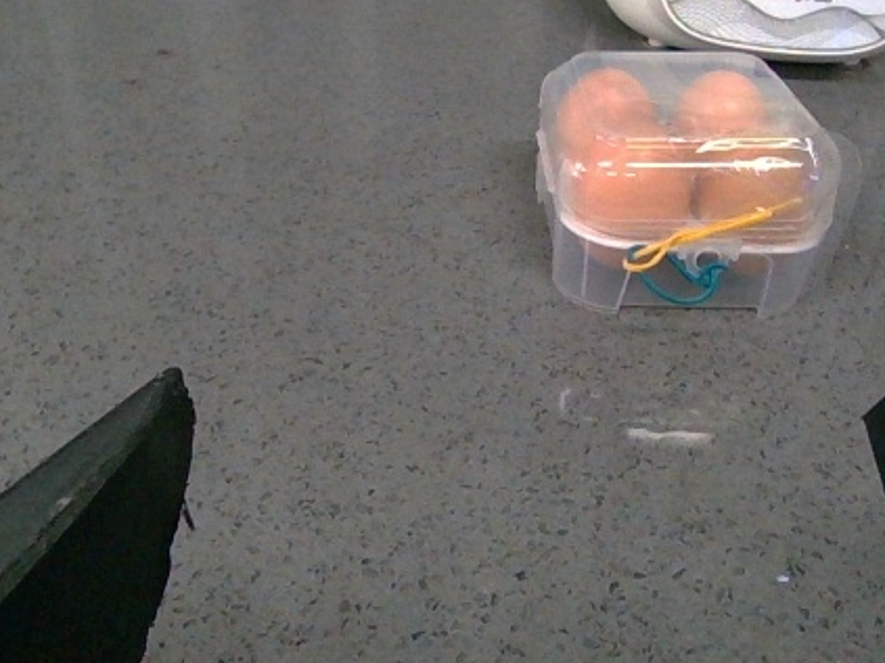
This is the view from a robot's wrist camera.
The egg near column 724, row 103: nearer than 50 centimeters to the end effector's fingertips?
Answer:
yes
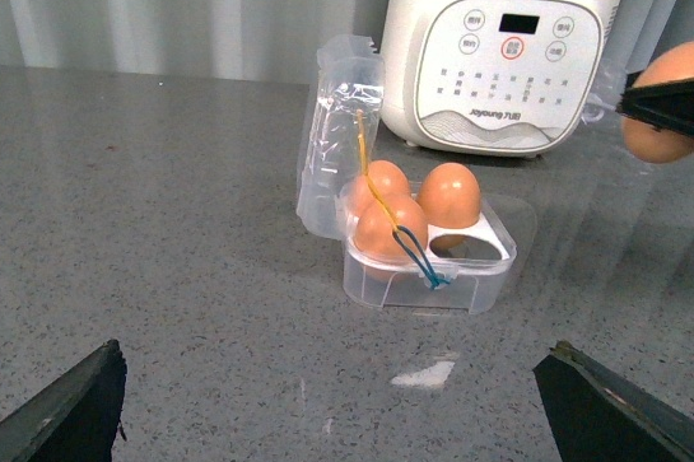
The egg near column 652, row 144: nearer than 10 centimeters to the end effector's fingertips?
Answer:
no
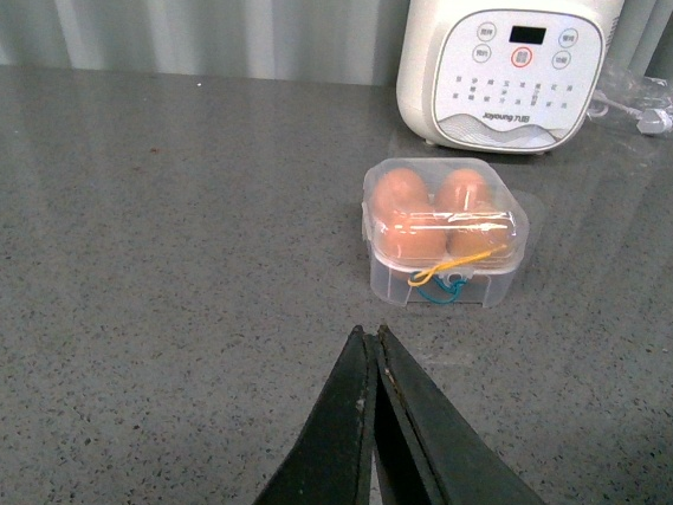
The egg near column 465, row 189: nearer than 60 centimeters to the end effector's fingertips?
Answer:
yes
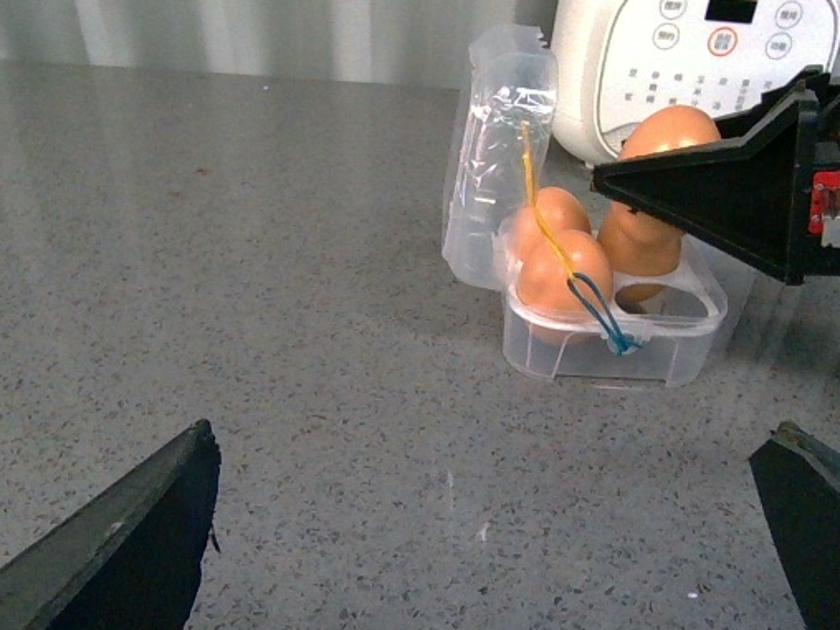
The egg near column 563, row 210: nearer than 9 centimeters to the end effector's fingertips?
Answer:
no
